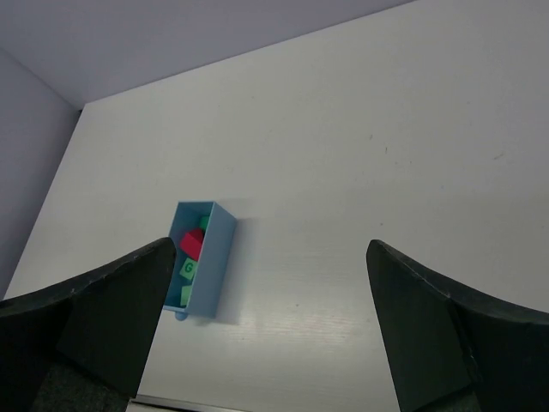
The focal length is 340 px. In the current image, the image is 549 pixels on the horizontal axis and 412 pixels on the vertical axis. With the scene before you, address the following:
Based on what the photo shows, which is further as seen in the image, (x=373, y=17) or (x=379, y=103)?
(x=373, y=17)

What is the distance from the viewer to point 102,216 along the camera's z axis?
71.9 cm

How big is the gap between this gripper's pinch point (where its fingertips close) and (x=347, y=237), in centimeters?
34.7

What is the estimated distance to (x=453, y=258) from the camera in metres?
0.413

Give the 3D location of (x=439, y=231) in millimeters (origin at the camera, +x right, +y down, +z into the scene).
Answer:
(204, 36, 434)

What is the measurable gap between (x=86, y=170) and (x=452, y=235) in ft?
2.668

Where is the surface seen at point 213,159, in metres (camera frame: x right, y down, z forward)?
(-0.135, -0.086, 0.658)

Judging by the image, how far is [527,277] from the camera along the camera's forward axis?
37.4cm

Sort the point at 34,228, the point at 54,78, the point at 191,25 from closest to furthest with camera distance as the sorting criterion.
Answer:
the point at 191,25
the point at 34,228
the point at 54,78

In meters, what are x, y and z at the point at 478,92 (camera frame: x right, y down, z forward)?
(0.292, -0.165, 0.496)

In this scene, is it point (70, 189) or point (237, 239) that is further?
point (70, 189)

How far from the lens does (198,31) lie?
74.5cm

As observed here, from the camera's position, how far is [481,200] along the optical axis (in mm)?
429

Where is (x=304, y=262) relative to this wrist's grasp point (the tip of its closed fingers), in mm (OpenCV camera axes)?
(38, 66, 342)

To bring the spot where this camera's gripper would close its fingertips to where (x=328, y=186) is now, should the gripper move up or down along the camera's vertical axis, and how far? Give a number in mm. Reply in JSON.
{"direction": "up", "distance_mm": 45}

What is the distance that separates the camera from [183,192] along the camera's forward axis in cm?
65.2

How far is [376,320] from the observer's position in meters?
0.418

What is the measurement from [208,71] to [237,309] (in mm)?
564

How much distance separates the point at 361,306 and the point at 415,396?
353 millimetres

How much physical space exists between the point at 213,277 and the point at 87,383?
432mm

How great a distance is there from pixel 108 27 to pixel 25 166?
0.420m

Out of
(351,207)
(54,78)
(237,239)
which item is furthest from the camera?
(54,78)

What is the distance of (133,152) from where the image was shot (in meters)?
0.774

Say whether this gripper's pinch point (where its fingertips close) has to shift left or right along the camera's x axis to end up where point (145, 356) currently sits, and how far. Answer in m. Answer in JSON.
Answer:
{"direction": "left", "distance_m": 0.044}

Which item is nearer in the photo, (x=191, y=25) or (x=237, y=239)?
(x=237, y=239)

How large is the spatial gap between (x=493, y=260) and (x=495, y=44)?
349 mm

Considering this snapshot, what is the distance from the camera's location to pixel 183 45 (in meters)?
0.785
